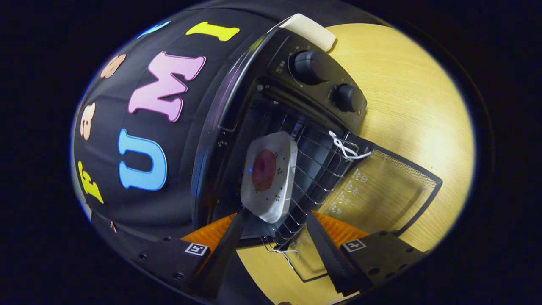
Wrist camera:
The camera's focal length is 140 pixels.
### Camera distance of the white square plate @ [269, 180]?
The white square plate @ [269, 180] sits about 21.3 cm away.

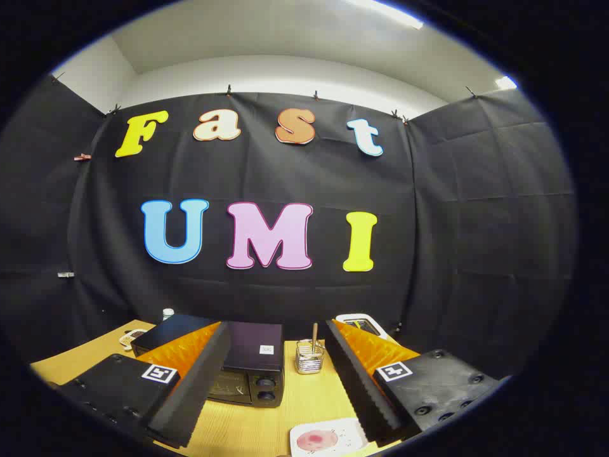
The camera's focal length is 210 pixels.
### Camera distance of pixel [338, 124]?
Pixel [338, 124] sits about 101.5 cm away.

